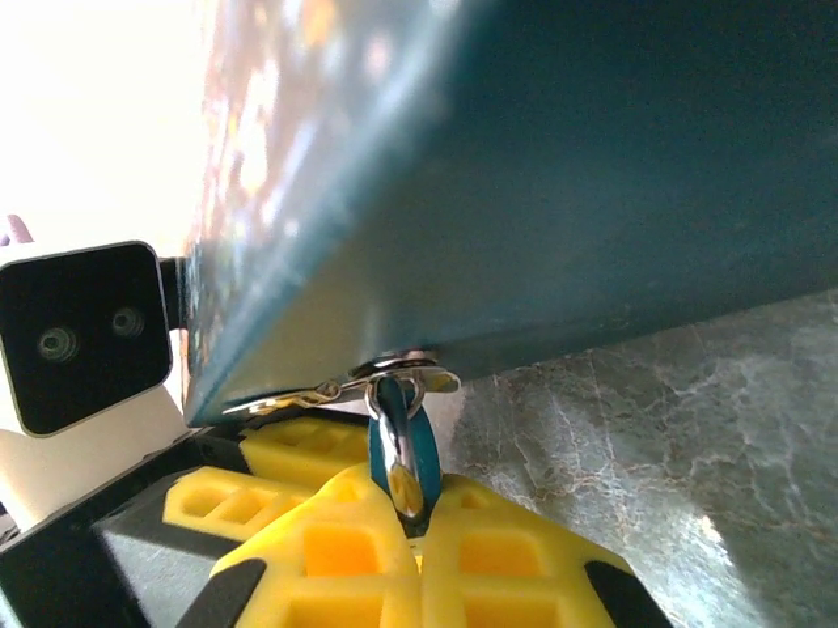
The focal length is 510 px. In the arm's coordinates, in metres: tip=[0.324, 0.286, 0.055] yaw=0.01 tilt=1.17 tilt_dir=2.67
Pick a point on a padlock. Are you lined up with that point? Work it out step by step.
Padlock: at (389, 452)
Where the gripper would land if lowered straight down: (582, 472)
Gap right in the image ≈ 0.008 m, after correcting for the viewing angle (in raw pixels, the point is left of the landing spot)
Gap up in the image ≈ 0.013 m
Image right, in the arm's axes = (cos(yaw), sin(yaw)) = (cos(0.01), sin(0.01)) = (1.000, 0.010)
Image up, in the arm's axes = (-sin(yaw), cos(yaw)) = (-0.010, 1.000)
Move = gap right × image right + gap up × image up = 0.008 × (1.000, 0.010) + 0.013 × (-0.010, 1.000) = (0.008, 0.013) m
Goal = tip + move = (0.324, 0.286) + (0.008, 0.013) = (0.332, 0.299) m
Distance to move = √(0.008² + 0.013²) = 0.015 m
Lined up (within 0.02 m)? 0.015 < 0.02, so yes
